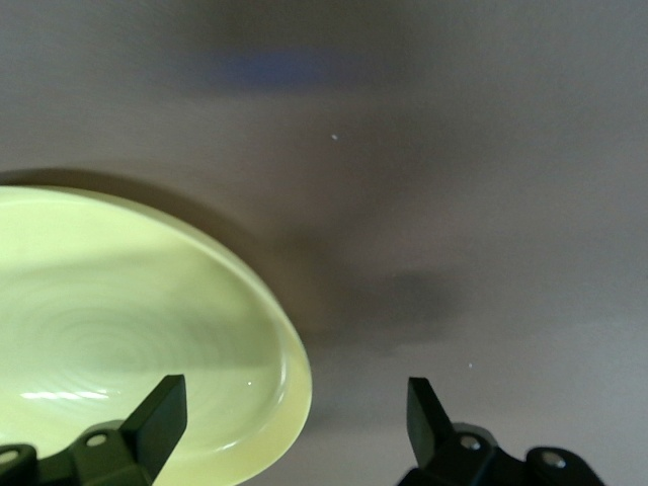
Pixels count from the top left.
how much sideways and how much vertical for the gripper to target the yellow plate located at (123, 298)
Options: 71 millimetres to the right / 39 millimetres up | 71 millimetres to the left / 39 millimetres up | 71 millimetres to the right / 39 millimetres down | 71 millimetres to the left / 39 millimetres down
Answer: 71 millimetres to the left / 39 millimetres up
